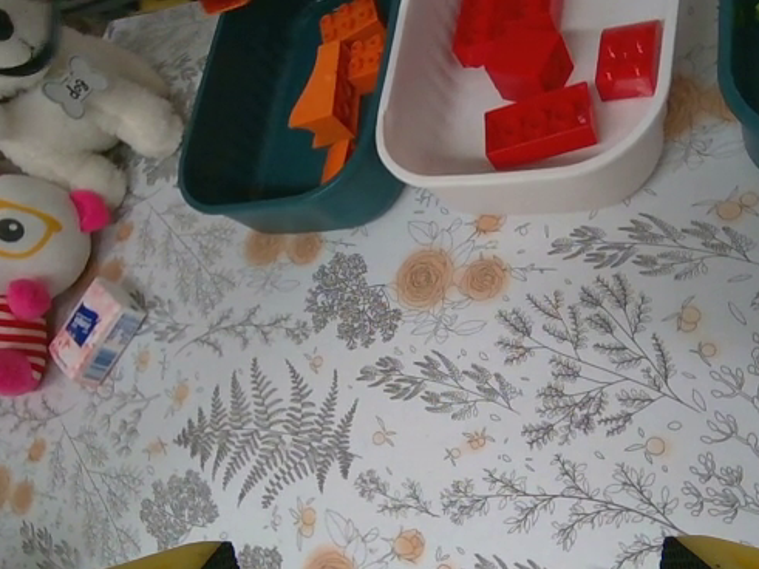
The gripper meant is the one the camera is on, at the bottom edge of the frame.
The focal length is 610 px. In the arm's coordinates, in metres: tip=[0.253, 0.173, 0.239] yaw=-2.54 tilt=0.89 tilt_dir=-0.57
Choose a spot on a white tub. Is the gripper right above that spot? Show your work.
White tub: at (436, 101)
Spot straight below the gripper: (655, 560)
Error right in the image ≈ -0.095 m
Error up in the image ≈ 0.284 m
Image right, in the arm's axes = (cos(yaw), sin(yaw)) = (cos(-2.54), sin(-2.54)) = (-0.824, -0.566)
Image up, in the arm's axes = (-sin(yaw), cos(yaw)) = (0.566, -0.824)
Move = error right * image right + error up * image up = -0.095 * (-0.824, -0.566) + 0.284 * (0.566, -0.824) = (0.239, -0.180) m
Goal = tip + move = (0.253, 0.173) + (0.239, -0.180) = (0.492, -0.007) m
Length of the move = sqrt(0.239^2 + (-0.180)^2) = 0.299 m
Lined up (within 0.02 m)? 0.299 >= 0.02, so no
